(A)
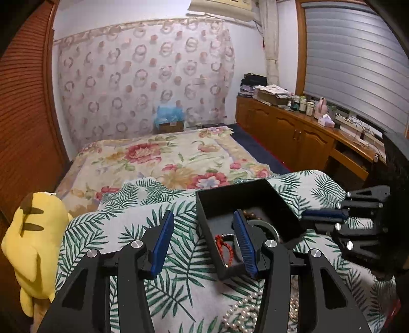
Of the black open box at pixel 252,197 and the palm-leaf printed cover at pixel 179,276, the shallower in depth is the palm-leaf printed cover.
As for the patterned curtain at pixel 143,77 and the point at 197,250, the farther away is the patterned curtain at pixel 143,77.
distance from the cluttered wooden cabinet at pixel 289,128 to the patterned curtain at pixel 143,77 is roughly 173.2 cm
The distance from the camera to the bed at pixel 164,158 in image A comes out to 98.4 cm.
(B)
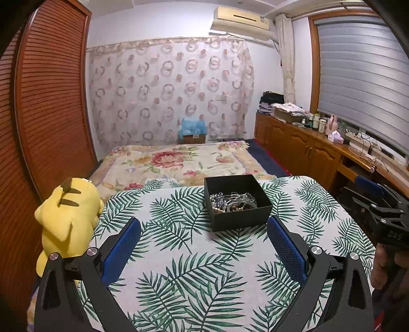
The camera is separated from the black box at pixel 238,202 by 36.3 cm.
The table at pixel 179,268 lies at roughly 23.8 cm from the camera.
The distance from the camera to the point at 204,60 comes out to 171.9 cm.
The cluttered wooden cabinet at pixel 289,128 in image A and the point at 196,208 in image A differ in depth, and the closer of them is the point at 196,208 in image A.
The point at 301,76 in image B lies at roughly 156.2 cm from the camera.
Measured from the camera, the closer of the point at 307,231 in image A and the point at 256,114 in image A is the point at 307,231 in image A.
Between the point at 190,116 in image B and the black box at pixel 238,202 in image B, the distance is 194.9 cm.
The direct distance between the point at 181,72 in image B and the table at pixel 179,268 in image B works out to 215.3 cm.
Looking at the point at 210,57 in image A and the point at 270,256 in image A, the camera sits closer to the point at 270,256 in image A.
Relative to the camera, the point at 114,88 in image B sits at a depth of 162.0 cm.
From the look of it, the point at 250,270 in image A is 6.8 cm from the camera.
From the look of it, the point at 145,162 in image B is 119.6 cm from the camera.
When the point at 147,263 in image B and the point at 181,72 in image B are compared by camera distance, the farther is the point at 181,72 in image B.
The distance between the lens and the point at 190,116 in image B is 208.7 cm.
